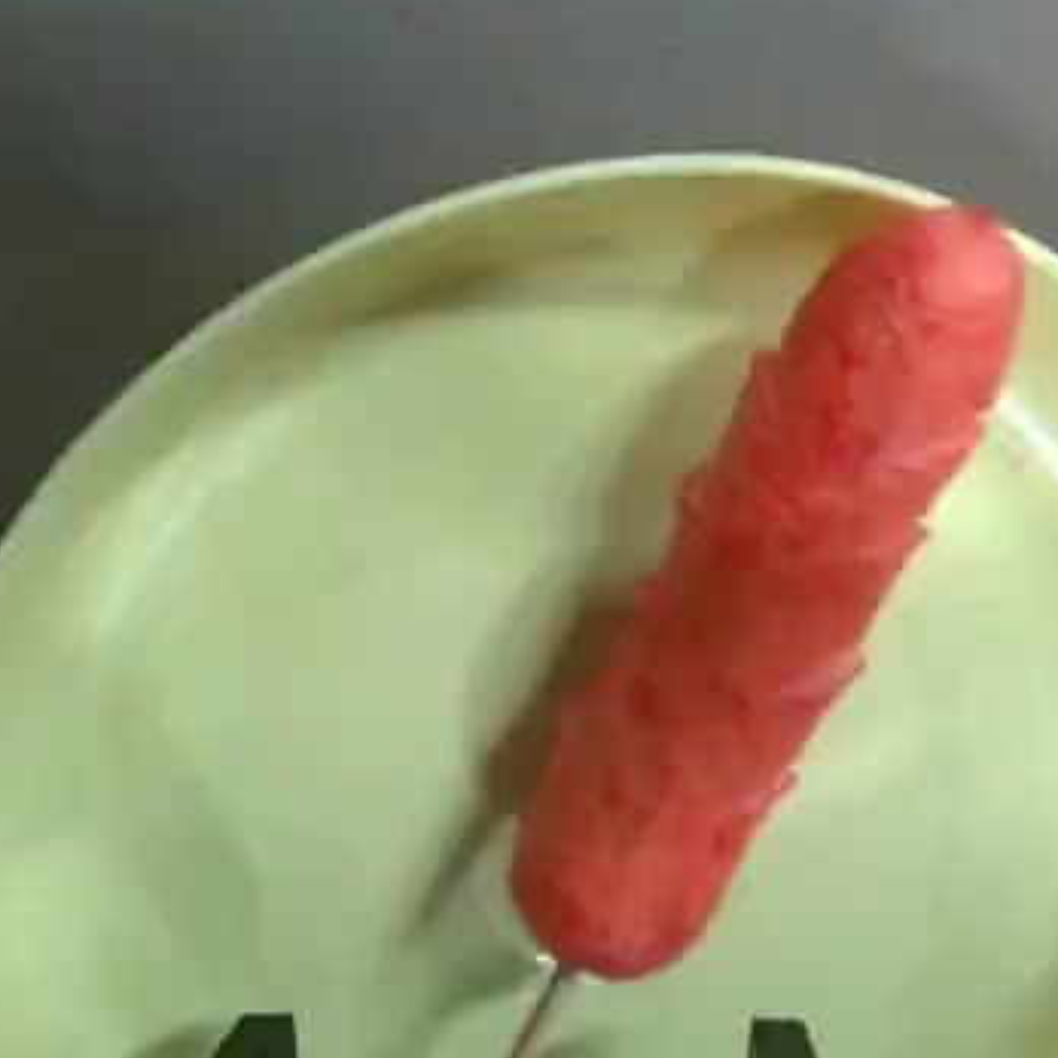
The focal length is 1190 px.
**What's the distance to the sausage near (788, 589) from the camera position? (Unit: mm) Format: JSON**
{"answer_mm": 121}

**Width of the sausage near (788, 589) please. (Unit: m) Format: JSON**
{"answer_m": 0.023}

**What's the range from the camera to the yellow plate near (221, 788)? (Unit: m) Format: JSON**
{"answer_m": 0.145}

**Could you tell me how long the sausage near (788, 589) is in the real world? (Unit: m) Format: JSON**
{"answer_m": 0.091}

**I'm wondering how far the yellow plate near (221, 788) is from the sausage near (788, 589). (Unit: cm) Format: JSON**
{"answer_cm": 7.3}

